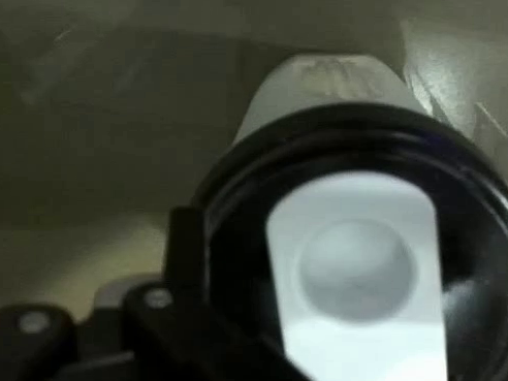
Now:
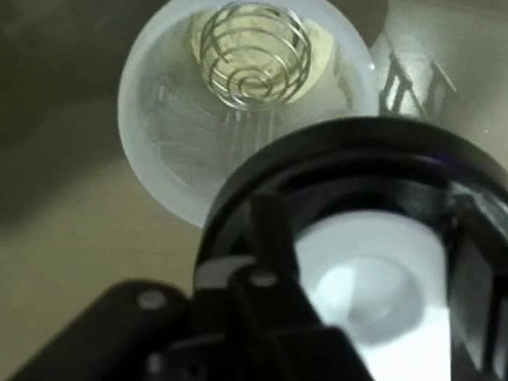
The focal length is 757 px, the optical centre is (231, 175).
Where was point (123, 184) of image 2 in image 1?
hidden
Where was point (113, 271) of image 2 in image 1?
hidden
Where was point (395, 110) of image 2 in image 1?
hidden
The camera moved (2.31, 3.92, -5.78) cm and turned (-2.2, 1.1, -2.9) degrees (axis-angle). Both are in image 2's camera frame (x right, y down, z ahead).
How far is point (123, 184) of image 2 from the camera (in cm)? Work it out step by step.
Same point in image 1: hidden, so can't triangulate
Depth by eye ≈ 42.3 cm
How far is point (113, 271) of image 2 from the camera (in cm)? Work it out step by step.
Same point in image 1: hidden, so can't triangulate
Depth by eye ≈ 44.6 cm
